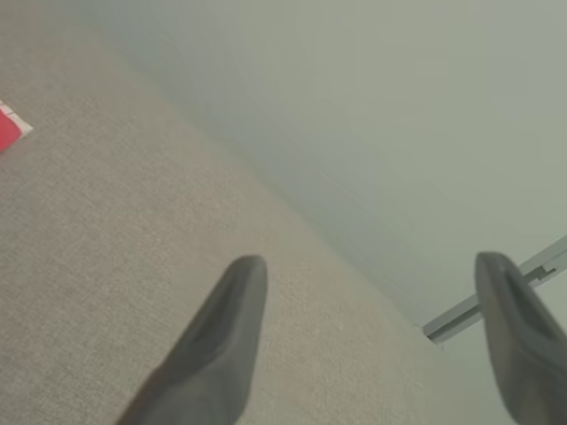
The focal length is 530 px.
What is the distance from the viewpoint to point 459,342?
3.228ft

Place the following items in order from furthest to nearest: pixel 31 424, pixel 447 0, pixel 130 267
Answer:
pixel 447 0, pixel 130 267, pixel 31 424

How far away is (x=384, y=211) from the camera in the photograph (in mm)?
859

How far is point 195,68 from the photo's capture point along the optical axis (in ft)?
2.55

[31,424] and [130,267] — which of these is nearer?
[31,424]

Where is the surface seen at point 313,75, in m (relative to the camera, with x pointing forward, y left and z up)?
(0.765, -0.044, 0.193)

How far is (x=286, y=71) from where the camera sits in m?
0.77

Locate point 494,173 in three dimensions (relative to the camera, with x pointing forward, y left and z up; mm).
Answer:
(807, -334, 62)

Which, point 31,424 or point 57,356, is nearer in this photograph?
point 31,424

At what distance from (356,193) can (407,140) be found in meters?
0.12

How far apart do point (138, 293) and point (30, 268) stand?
5.4cm

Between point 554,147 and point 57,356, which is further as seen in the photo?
point 554,147

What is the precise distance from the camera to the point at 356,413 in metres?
0.37

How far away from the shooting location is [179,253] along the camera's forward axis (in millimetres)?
340

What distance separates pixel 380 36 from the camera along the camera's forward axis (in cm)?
72.7

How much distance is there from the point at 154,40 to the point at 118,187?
48.4 centimetres

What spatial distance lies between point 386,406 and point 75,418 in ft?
0.82

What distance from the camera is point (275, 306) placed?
38.0cm

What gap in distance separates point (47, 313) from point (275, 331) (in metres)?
0.15

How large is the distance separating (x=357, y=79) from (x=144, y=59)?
294mm

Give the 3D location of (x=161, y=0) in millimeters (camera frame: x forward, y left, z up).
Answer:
(738, 155, 276)

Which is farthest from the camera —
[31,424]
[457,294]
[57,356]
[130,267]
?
[457,294]

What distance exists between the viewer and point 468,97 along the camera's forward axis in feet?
2.47
